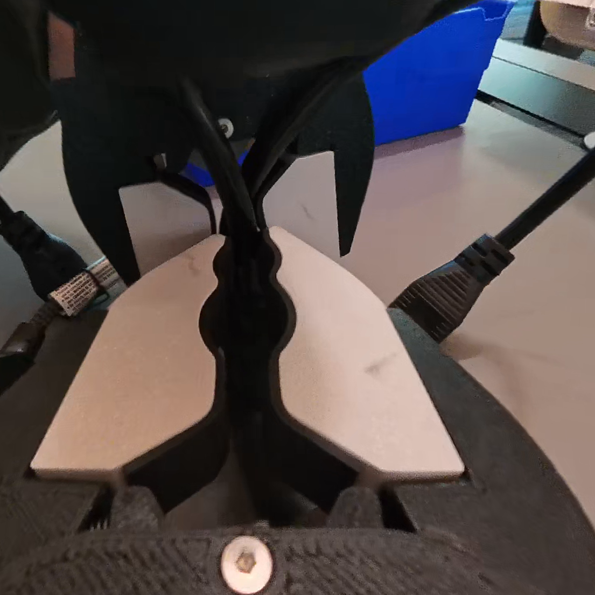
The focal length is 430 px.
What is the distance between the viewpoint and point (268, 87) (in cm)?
11.6

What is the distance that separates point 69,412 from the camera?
7.0 centimetres

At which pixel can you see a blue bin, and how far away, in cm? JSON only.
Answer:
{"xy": [429, 81], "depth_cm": 36.6}

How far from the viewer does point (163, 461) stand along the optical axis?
0.219ft

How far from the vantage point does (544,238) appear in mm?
297

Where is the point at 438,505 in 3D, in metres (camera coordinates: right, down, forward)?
(0.018, 0.028, 0.065)

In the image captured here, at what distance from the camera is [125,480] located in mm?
63

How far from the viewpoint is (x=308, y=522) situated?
17.1cm

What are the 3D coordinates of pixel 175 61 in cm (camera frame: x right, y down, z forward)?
(-1.4, -2.6, 4.4)

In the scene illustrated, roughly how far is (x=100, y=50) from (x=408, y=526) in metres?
0.071

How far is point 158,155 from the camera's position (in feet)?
0.425

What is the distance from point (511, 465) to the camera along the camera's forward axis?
7.1cm

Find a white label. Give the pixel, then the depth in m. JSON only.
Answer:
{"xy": [77, 293], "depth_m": 0.209}
